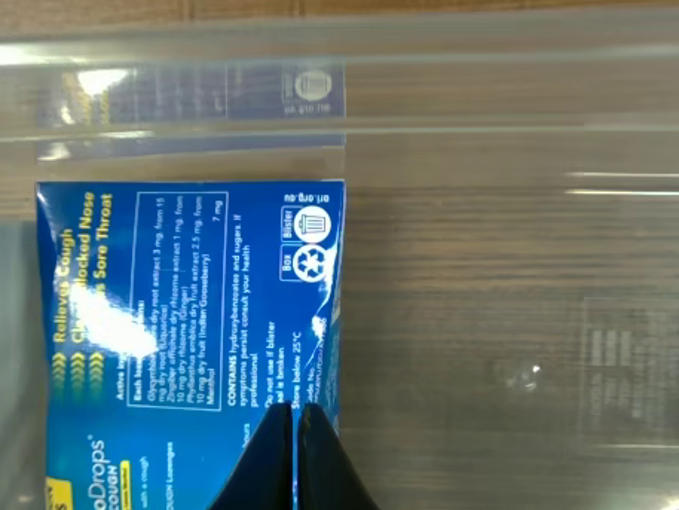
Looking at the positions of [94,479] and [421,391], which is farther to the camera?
[421,391]

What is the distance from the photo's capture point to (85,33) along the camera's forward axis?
15.7 centimetres

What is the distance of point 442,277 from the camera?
15.6 centimetres

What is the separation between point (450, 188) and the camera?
155 millimetres

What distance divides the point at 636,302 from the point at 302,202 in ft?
0.357

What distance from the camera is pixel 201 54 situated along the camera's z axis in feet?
0.513

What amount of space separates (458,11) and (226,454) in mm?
146

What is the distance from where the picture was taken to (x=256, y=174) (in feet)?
0.514

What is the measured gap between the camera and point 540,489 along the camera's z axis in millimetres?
157

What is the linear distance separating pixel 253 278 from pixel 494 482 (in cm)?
10.4

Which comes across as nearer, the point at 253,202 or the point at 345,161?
the point at 253,202

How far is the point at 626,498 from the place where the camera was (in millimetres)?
156

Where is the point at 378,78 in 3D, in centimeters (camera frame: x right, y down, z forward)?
(1.2, -5.6, 15.5)

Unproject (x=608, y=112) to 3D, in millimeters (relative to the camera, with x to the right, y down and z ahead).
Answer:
(81, -43, 153)

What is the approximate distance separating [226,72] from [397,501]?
0.151 meters

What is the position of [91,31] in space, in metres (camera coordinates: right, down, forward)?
(-0.084, -0.076, 0.157)

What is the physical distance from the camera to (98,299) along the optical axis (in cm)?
12.1

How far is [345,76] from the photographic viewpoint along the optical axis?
155 mm

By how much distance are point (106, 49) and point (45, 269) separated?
0.081 metres

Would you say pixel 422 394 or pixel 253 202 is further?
pixel 422 394

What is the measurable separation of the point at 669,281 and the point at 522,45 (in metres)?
0.085
